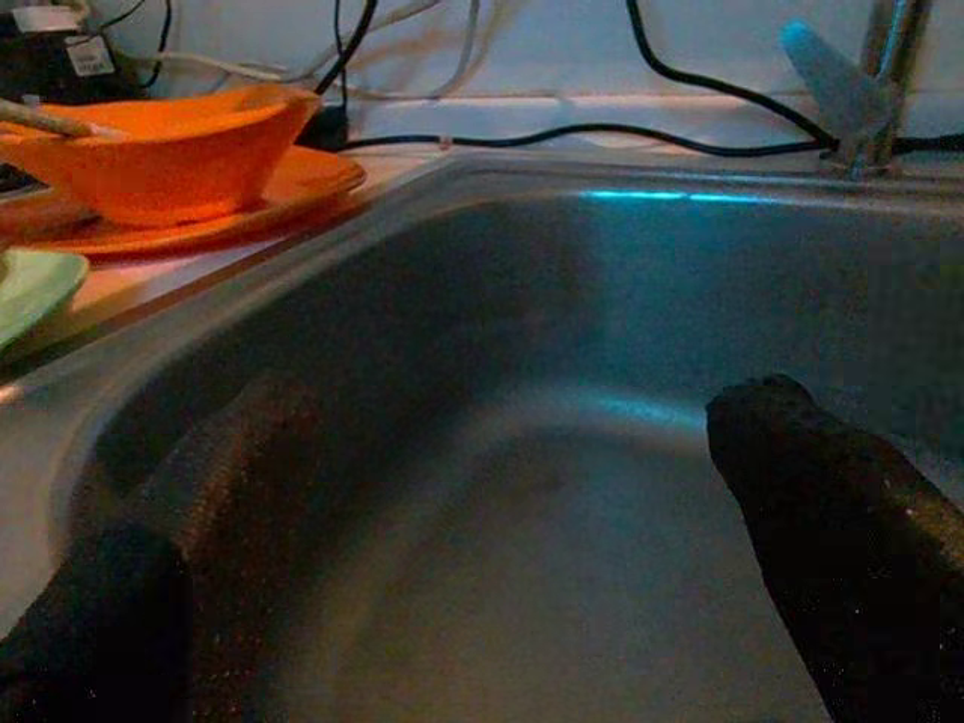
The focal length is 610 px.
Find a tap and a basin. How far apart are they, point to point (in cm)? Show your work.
Tap: at (862, 97), depth ≈ 31.3 cm
Basin: at (517, 335), depth ≈ 41.6 cm
Offset across the image ≈ 21.2 cm
Depth offset = 41.6 − 31.3 = 10.3 cm
Distance = √(offset across the image² + depth offset²) = √(21.2² + 10.3²) = 23.6 cm
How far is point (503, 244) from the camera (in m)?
0.39
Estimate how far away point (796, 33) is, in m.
0.31
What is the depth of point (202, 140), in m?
0.30
